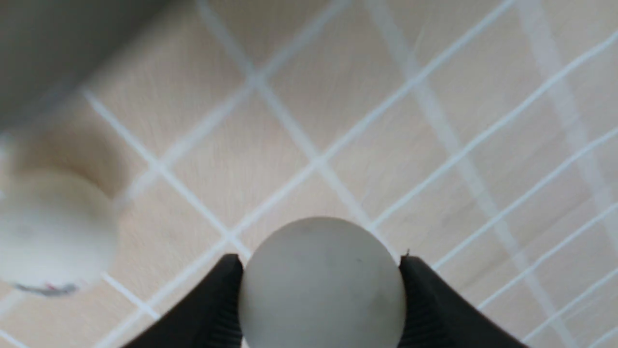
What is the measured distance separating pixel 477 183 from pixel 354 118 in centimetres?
7.0

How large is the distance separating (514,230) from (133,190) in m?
0.179

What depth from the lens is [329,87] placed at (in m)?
0.172

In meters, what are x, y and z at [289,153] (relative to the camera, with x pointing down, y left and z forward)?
(-0.011, 0.009, 0.180)

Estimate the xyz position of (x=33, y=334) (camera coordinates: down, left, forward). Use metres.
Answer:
(0.067, 0.120, 0.188)

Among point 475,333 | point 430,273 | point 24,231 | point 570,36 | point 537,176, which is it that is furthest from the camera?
point 537,176

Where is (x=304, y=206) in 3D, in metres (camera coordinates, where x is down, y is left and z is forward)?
(0.012, 0.003, 0.191)

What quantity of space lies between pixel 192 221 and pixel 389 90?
9.8cm

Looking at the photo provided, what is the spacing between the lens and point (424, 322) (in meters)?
0.093

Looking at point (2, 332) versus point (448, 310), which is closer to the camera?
point (448, 310)

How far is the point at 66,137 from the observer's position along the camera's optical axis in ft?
0.526

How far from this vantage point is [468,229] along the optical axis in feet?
0.698

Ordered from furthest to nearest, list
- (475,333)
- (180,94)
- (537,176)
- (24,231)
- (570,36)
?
1. (537,176)
2. (570,36)
3. (180,94)
4. (24,231)
5. (475,333)

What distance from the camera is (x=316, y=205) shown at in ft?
0.628

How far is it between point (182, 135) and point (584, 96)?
6.94 inches

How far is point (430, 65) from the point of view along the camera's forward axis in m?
0.176

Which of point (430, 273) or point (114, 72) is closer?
point (430, 273)

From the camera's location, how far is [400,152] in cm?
19.0

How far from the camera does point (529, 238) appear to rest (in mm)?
222

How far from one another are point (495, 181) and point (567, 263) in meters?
0.072

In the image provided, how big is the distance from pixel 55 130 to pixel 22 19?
38 mm

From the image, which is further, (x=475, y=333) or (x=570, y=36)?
(x=570, y=36)

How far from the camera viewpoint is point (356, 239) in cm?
9.7
